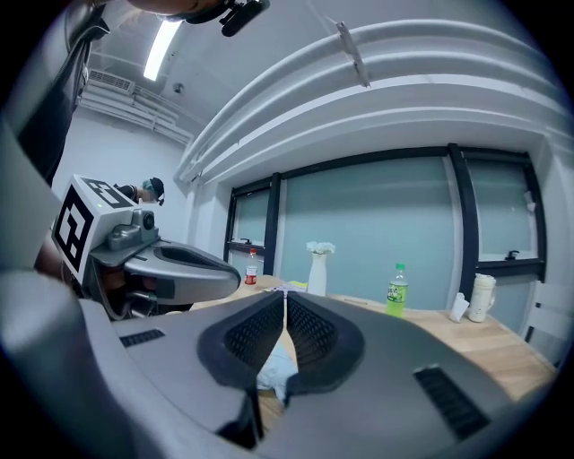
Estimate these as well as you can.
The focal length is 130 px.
* **the spot at pixel 268,247 camera range (m):** 1.3
* **point-to-point distance the spot at pixel 203,185–the spot at pixel 282,210 (m):** 1.6
* **the spot at pixel 282,210 z-depth (m):** 1.4
* **the spot at pixel 302,128 distance from lens (m):** 1.0
* **the spot at pixel 215,168 z-depth (m):** 1.7
* **the spot at pixel 378,244 camera range (m):** 0.9
* **farther from camera (the spot at pixel 203,185 vs the spot at pixel 351,228):** spot at pixel 203,185
